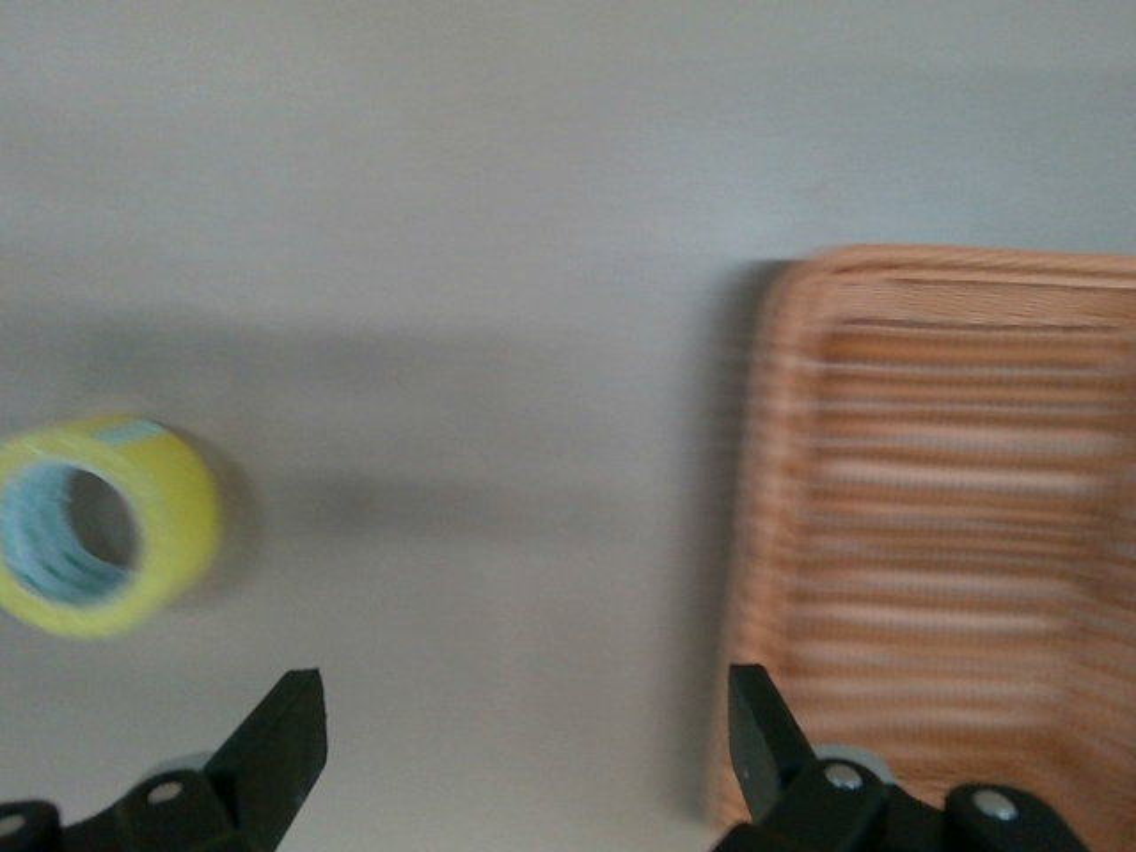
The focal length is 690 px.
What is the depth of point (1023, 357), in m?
0.363
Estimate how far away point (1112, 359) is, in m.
0.361
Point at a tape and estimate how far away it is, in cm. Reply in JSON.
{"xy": [61, 586], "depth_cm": 36.6}
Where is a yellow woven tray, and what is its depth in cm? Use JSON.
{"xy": [932, 590], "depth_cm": 39.0}
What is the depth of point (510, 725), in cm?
41.3
